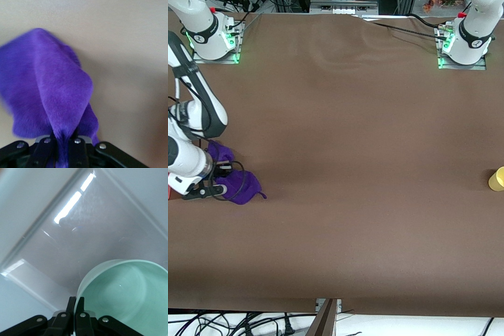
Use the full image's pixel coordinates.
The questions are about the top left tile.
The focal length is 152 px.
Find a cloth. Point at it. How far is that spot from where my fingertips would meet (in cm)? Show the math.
Where the fingertips would meet: at (66, 129), depth ≈ 16.4 cm
Cloth: at (52, 97), depth ≈ 14.0 cm
Ahead = object depth - fingertip depth = 14.0 - 16.4 = -2.4 cm
Right of the fingertips ≈ -1.2 cm
Down from the fingertips ≈ -3.9 cm
Total distance = sqrt(ahead^2 + right^2 + down^2) = sqrt((-2.4)^2 + (-1.2)^2 + (-3.9)^2) = 4.7 cm
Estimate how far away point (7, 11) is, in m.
0.187
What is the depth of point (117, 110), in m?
0.225
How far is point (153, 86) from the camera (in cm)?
21.4
